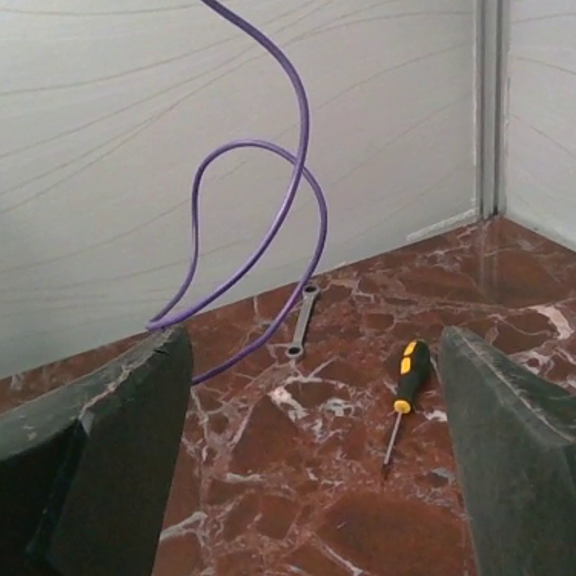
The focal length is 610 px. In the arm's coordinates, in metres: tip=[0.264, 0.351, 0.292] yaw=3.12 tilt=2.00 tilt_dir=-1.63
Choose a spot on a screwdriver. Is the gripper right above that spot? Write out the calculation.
Screwdriver: pixel (404, 375)
Where the gripper would land: below the picture
Offset right in the picture ≈ 0.055 m
Offset up in the picture ≈ 0.316 m
Picture right, in the arm's axes = (cos(yaw), sin(yaw)) = (cos(3.12), sin(3.12)) = (-1.000, 0.022)
Picture up, in the arm's axes = (-sin(yaw), cos(yaw)) = (-0.022, -1.000)
Move = offset right × picture right + offset up × picture up = 0.055 × (-1.000, 0.022) + 0.316 × (-0.022, -1.000) = (-0.062, -0.315) m
Goal = tip + move = (0.264, 0.351) + (-0.062, -0.315) = (0.202, 0.036) m
Length of the move = √((-0.062)² + (-0.315)²) = 0.321 m
Lined up (within 0.02 m)? 0.321 ≥ 0.02, so no
